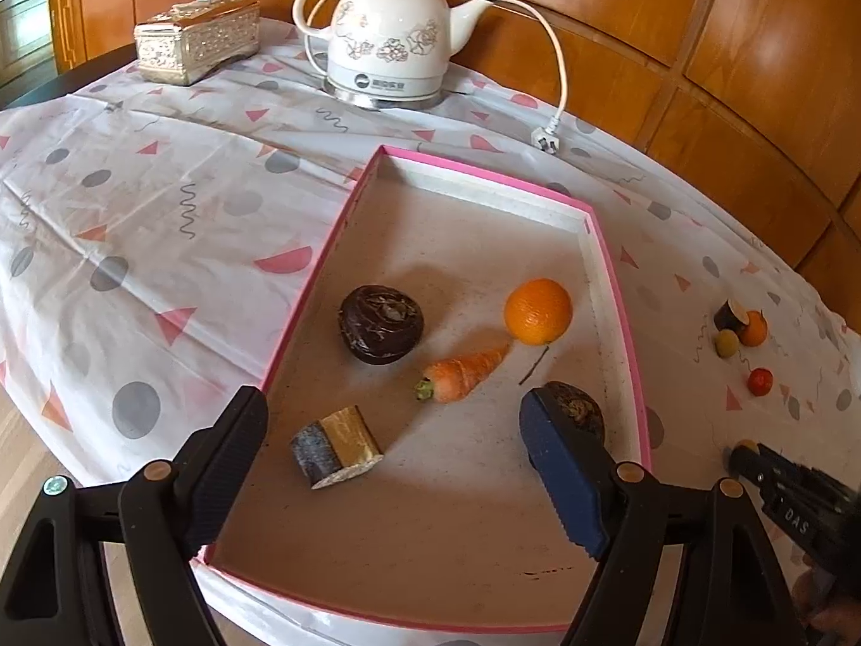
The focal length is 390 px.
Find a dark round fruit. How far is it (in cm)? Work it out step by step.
Pixel: (380, 319)
Edge pixels: (350, 293), (408, 352)
Apparent size = √((408 - 350)² + (352 - 293)²) = 83 px
Physical size ≈ 4.2 cm
Depth = focal length · physical size / apparent size = 390 · 4.2 / 83 = 19.7 cm
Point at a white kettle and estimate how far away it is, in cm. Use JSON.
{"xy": [394, 33], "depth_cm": 35.4}
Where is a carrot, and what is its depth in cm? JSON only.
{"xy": [450, 379], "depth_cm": 17.9}
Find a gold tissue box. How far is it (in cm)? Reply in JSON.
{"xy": [190, 39], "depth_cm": 38.5}
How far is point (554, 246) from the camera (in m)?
0.291
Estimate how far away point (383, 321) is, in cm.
19.0
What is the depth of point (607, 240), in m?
0.320
